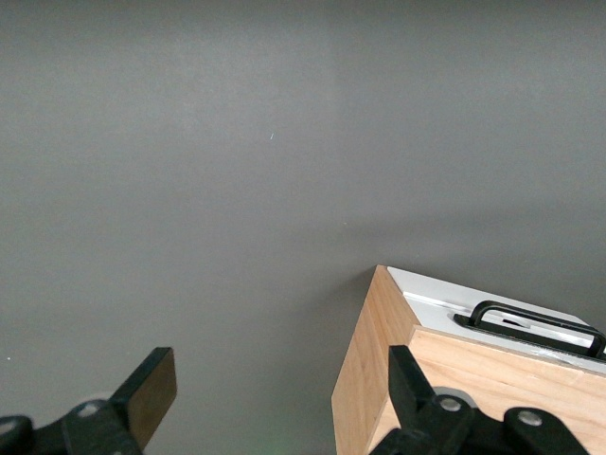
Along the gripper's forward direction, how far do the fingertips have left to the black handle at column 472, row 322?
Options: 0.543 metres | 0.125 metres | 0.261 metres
0.261 metres
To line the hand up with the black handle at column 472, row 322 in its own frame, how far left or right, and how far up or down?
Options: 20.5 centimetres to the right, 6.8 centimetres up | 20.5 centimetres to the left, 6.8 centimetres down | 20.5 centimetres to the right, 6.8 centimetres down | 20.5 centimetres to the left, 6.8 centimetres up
20.5 centimetres to the right, 6.8 centimetres down
